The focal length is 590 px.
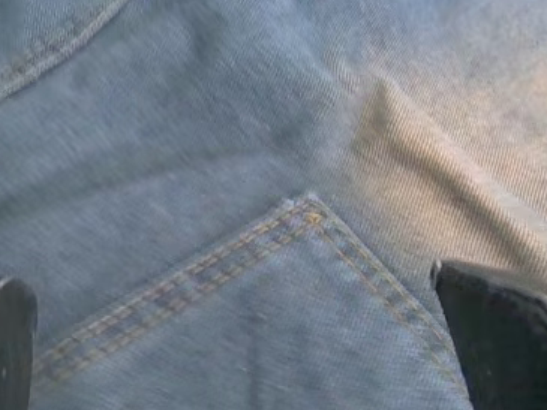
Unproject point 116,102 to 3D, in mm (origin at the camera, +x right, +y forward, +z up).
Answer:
(-52, 191, 34)

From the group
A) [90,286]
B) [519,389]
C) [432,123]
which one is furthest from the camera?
[432,123]

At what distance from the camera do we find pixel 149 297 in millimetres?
154

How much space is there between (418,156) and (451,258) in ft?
0.12

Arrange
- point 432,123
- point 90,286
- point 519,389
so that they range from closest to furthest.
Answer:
point 519,389 → point 90,286 → point 432,123

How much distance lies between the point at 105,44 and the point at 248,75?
0.05 m

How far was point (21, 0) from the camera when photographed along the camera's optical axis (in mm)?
210

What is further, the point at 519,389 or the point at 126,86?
the point at 126,86

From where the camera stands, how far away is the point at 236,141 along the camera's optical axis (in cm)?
18.8

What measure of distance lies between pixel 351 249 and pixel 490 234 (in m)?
0.04

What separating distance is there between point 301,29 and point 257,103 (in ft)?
0.11

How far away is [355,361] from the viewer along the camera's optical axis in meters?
0.15

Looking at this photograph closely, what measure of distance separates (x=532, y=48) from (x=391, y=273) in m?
0.13

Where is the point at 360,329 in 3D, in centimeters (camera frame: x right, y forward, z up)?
(2.3, 16.0, -3.4)

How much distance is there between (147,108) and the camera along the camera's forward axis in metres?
0.19

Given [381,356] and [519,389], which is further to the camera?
[381,356]

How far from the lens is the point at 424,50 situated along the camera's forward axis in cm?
23.0

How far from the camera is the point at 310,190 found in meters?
0.18

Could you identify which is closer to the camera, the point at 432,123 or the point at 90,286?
the point at 90,286

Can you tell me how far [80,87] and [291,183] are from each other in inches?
3.04

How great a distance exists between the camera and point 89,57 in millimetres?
200

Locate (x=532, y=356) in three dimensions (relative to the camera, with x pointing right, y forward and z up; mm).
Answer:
(33, 77, -19)

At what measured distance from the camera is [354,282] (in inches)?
6.62
